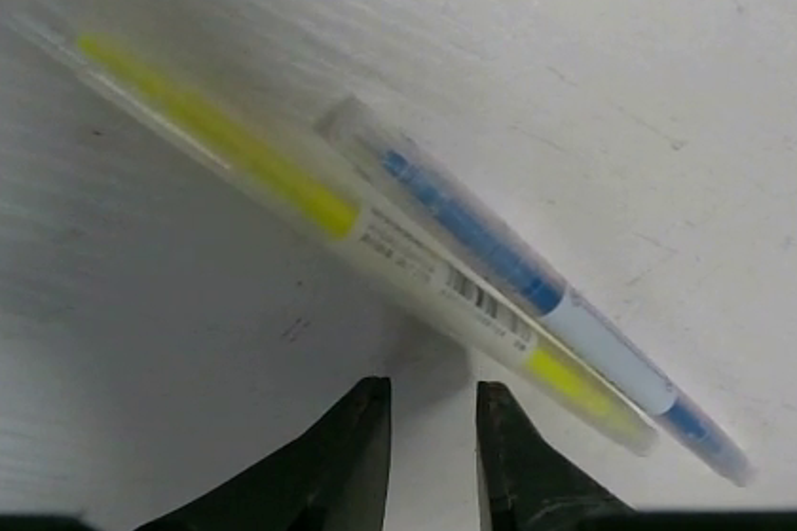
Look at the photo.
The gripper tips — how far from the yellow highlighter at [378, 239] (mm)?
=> 36
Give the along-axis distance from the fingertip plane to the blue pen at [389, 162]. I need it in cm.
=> 1.4
